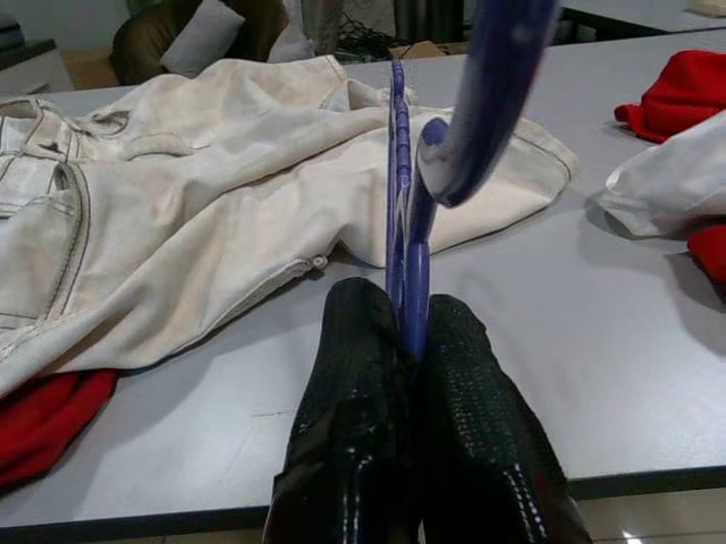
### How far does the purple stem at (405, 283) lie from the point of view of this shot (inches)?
~3.0 inches

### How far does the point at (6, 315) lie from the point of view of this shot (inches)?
~8.0 inches

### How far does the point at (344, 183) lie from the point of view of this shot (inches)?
~11.7 inches

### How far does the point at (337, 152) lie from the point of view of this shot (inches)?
~13.6 inches

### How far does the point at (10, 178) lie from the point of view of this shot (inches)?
~10.6 inches

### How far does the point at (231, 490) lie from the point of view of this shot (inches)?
~6.5 inches

